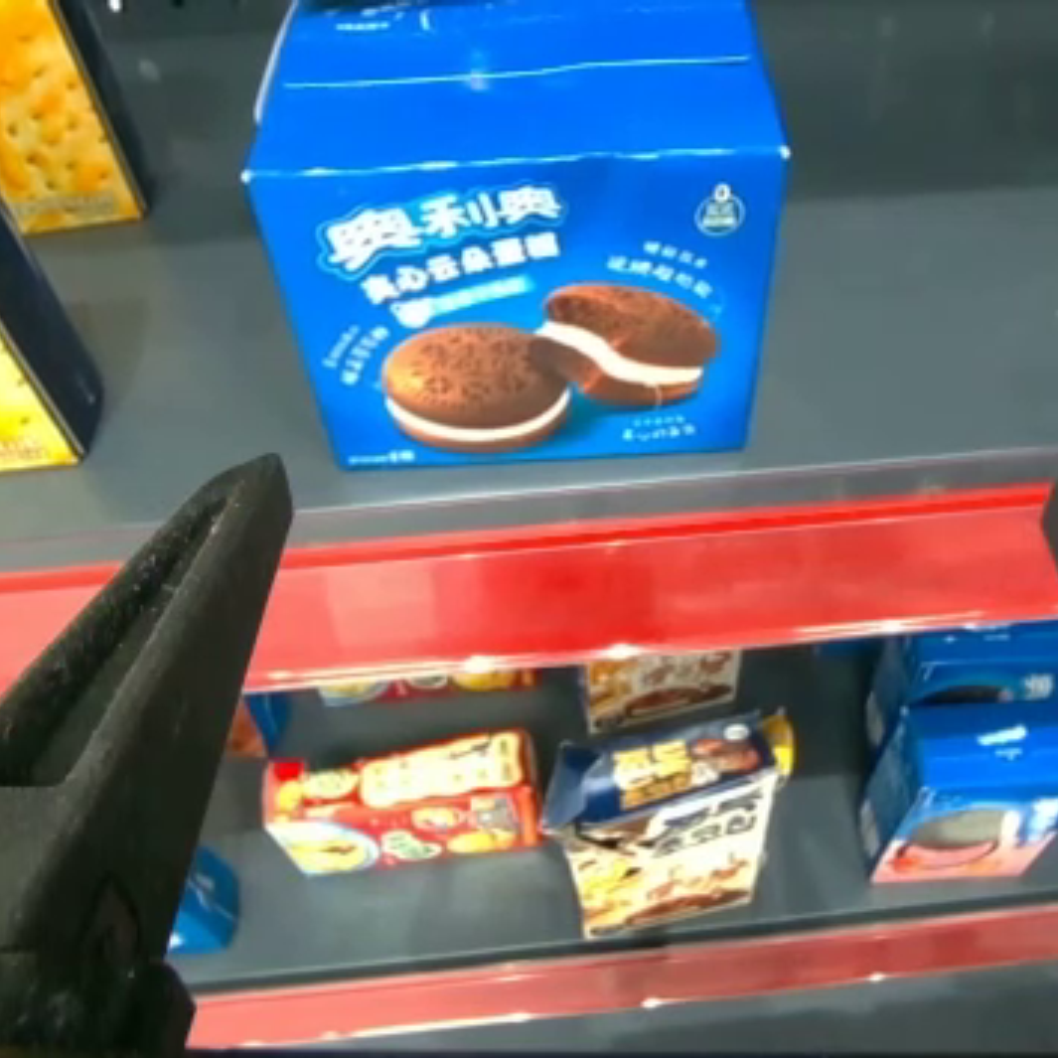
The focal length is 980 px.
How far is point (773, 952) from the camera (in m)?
0.61
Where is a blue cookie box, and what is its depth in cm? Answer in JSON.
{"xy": [520, 147], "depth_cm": 20.6}
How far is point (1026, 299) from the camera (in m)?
0.30
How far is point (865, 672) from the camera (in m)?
0.69
